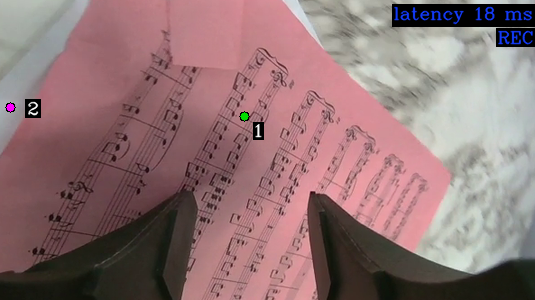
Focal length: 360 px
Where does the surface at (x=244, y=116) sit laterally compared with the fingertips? 0.2 centimeters left
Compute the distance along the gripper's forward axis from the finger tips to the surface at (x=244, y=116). ~3.1 centimeters
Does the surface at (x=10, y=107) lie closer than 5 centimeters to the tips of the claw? no
